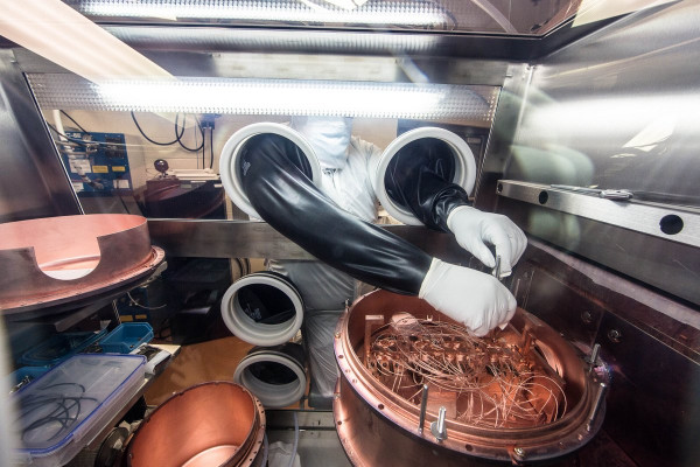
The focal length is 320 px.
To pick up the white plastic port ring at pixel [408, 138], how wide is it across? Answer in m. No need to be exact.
0.23 m
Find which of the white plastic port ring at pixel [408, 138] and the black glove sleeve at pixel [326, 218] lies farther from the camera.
the white plastic port ring
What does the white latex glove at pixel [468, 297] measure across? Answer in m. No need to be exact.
0.09 m
